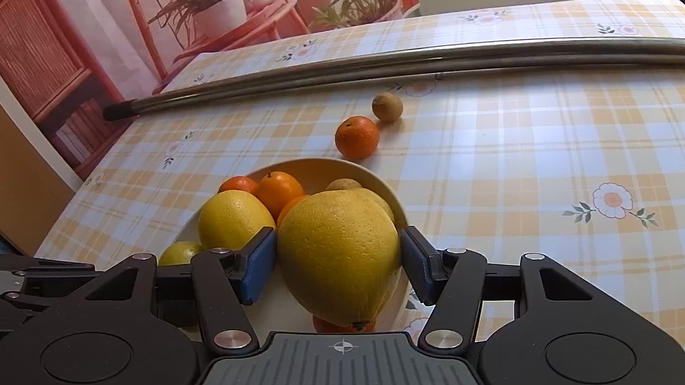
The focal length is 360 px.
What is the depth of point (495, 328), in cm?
16.7
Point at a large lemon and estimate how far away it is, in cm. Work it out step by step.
Location: (337, 242)
Endpoints: (278, 258), (399, 258)
Apparent size = 399 - 278 = 121 px
Actual size: about 4.3 cm
Depth = focal length * actual size / apparent size = 360 * 4.3 / 121 = 12.8 cm
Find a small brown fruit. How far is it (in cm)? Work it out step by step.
Location: (386, 105)
Endpoints: (373, 100), (401, 114)
Apparent size = sqrt((401 - 373)^2 + (114 - 100)^2) = 31 px
Actual size: about 2.9 cm
Depth = focal length * actual size / apparent size = 360 * 2.9 / 31 = 33.7 cm
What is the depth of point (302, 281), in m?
0.12
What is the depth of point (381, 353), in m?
0.05
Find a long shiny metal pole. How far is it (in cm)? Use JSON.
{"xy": [562, 51], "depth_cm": 29.0}
